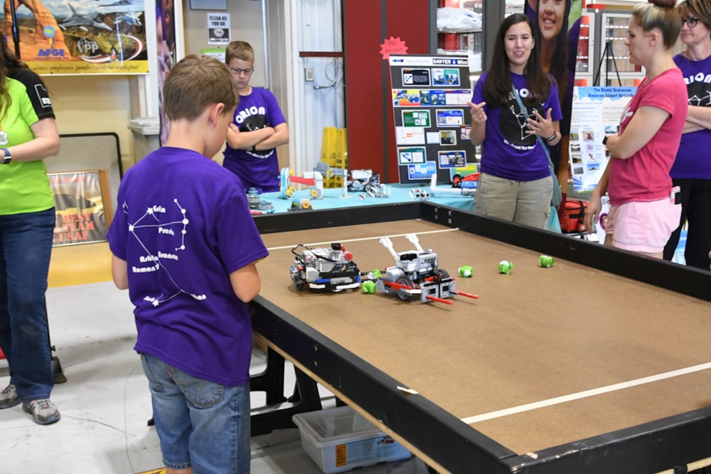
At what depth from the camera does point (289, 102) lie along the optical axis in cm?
780

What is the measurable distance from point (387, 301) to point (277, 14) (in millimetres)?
5759

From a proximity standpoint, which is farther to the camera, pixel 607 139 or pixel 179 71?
pixel 607 139

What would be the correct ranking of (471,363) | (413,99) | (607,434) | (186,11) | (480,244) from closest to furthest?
1. (607,434)
2. (471,363)
3. (480,244)
4. (413,99)
5. (186,11)

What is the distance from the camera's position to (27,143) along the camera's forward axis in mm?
3743

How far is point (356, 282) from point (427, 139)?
11.4 ft

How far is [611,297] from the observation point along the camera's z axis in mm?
2398

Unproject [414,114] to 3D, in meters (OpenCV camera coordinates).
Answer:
(0.40, -0.82, 5.94)

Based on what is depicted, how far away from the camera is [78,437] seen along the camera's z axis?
12.0 feet

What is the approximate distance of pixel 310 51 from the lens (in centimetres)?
773

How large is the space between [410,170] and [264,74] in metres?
2.68

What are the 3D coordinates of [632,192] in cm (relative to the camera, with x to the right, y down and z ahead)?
(108, -17, 334)

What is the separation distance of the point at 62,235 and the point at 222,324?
17.2 feet

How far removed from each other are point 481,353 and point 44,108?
8.33 ft

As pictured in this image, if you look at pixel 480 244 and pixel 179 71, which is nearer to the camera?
pixel 179 71

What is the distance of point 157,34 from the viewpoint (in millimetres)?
6833

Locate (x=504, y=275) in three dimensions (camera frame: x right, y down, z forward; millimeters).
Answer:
(469, 121, 2718)

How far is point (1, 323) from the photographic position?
400 cm

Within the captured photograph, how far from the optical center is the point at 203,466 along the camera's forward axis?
7.19ft

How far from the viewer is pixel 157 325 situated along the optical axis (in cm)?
216

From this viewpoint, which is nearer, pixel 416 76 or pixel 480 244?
pixel 480 244

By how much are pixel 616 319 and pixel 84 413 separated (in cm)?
259

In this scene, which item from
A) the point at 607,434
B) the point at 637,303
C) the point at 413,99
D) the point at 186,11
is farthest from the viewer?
the point at 186,11
